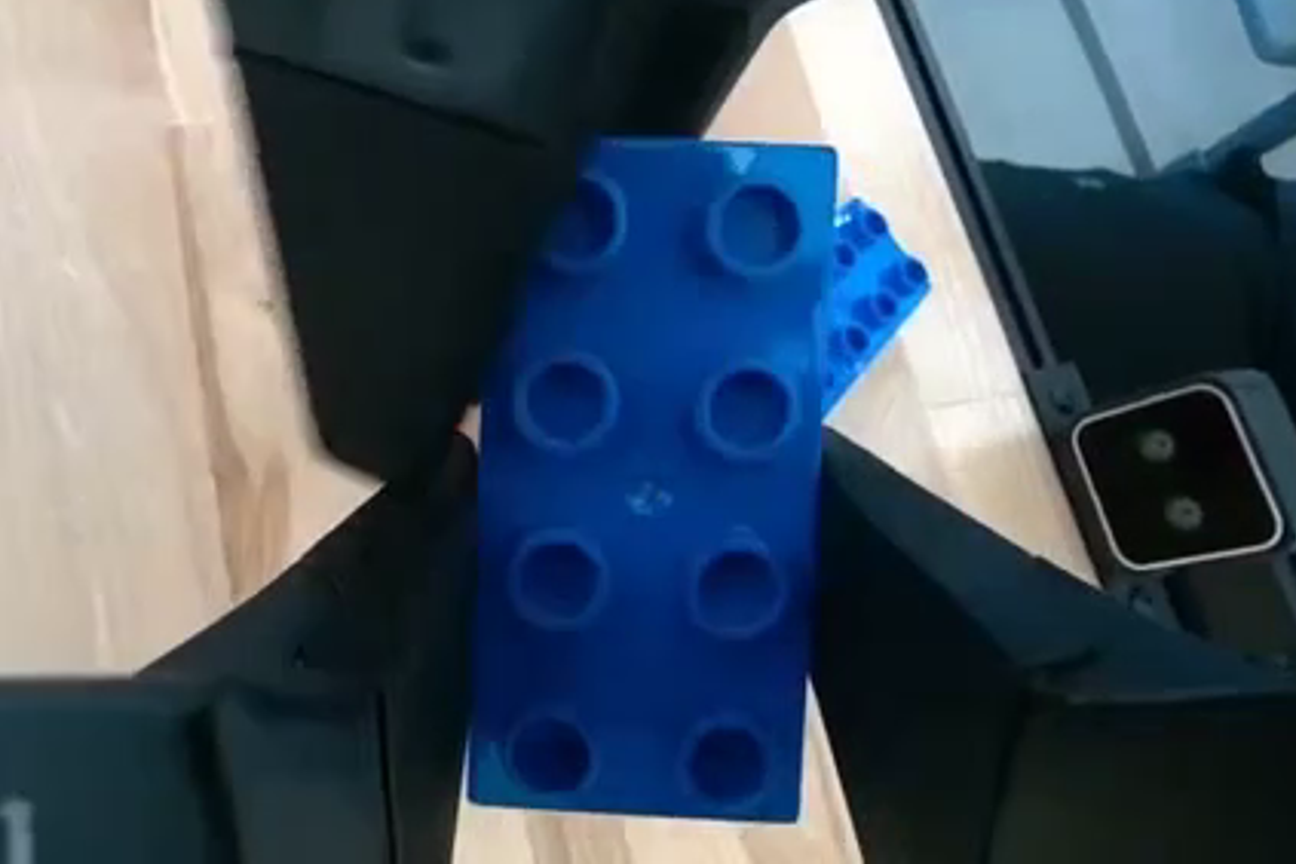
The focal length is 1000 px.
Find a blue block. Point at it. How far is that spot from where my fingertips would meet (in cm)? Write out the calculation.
Where the fingertips would meet: at (627, 497), depth ≈ 11.0 cm
Blue block: at (654, 384), depth ≈ 9.0 cm
Ahead = object depth - fingertip depth = 9.0 - 11.0 = -2.0 cm
Right of the fingertips ≈ 0.1 cm
Down from the fingertips ≈ -1.4 cm
Total distance = √(ahead² + right² + down²) = √((-2.0)² + 0.1² + (-1.4)²) = 2.4 cm
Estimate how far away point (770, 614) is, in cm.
8.8
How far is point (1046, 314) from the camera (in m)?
0.31
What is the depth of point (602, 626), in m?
0.09
